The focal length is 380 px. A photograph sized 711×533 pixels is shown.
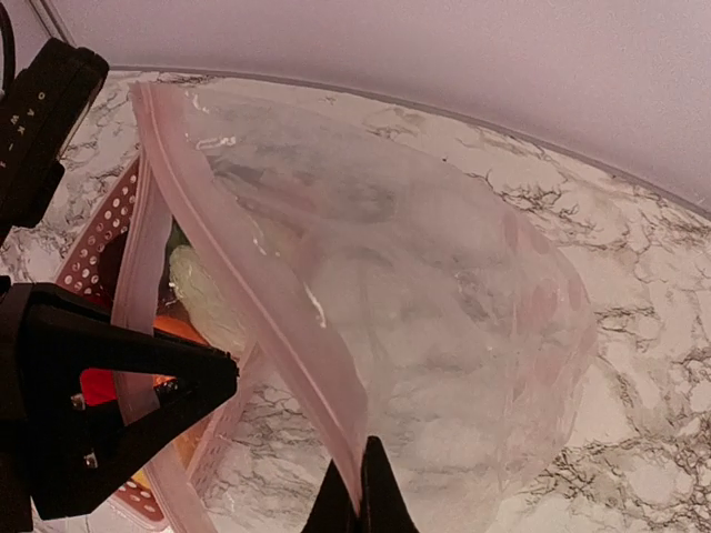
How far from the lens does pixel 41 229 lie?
1.329ft

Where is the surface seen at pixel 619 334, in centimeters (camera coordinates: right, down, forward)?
(28.9, 7.5, 33.0)

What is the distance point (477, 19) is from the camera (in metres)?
0.336

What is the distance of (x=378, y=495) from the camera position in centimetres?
6.9

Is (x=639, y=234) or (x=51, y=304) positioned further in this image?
(x=639, y=234)

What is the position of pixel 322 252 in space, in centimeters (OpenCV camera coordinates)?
(-2.2, -1.0, 36.1)

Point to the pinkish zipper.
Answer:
(243, 278)

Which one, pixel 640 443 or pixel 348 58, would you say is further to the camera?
pixel 348 58

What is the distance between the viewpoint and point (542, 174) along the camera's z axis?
1.345ft

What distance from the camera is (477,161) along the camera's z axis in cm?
41.8

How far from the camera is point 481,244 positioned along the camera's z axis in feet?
1.207

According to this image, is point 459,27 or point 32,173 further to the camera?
point 459,27

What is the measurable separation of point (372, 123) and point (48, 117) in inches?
16.03

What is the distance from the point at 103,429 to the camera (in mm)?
110

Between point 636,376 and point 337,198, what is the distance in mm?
373

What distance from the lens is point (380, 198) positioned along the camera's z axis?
394 millimetres

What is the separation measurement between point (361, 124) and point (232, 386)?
1.239ft

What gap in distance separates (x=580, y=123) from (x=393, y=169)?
25.4 centimetres

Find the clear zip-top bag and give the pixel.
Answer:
(444, 323)
